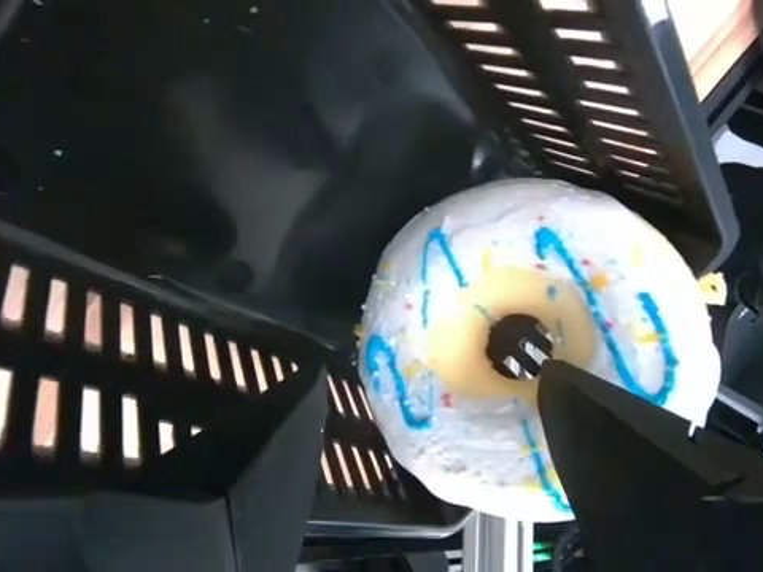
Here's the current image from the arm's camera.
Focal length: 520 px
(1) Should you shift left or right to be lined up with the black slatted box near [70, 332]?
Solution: Left
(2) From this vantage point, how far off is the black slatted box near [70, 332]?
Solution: 9.9 cm
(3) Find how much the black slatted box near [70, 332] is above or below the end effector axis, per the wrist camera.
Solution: 1.4 cm up
